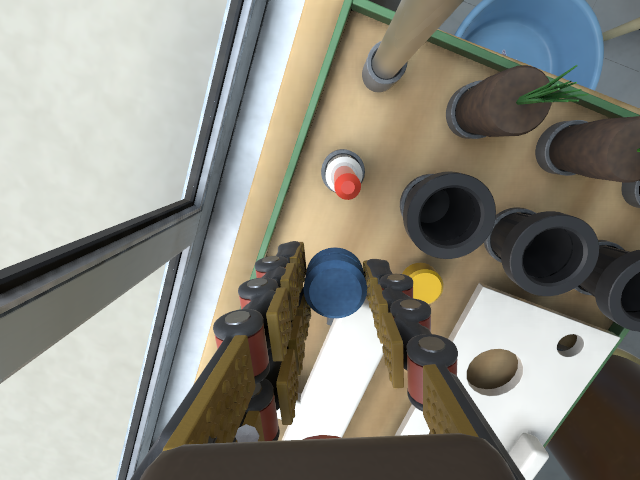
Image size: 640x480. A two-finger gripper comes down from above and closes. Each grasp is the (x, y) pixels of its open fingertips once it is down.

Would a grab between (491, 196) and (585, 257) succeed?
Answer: Yes

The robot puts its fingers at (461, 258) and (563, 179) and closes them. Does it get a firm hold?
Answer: No

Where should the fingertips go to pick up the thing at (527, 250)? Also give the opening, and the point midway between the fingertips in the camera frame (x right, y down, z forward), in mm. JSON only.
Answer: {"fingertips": [[495, 286], [560, 194]], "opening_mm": 74, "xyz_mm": [142, 2, 234]}

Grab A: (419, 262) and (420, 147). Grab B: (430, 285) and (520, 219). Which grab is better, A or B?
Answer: A

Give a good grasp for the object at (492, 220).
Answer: [[403, 251], [469, 159]]

